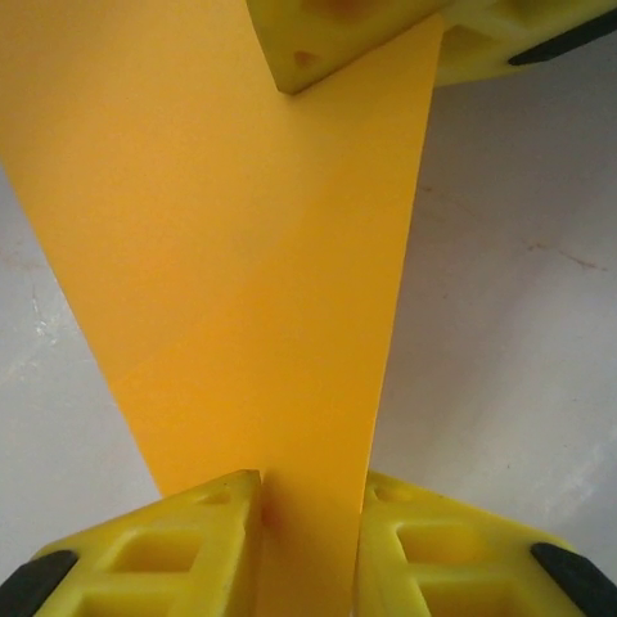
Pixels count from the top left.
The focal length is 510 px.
(1) Operator question: is the orange-yellow paper at 220,219 on the right of the gripper? Answer in JSON.
Solution: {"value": false}
(2) State the up/down offset of the orange-yellow paper at 220,219 from the gripper's pointing line in the gripper's frame. Measure in cm. Answer in JSON. Use signs: + is up.
Solution: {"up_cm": 4.3}
(3) Still short of the orange-yellow paper at 220,219 after the jaws advance 8 centimeters straight ahead? Answer in JSON.
Solution: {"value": false}
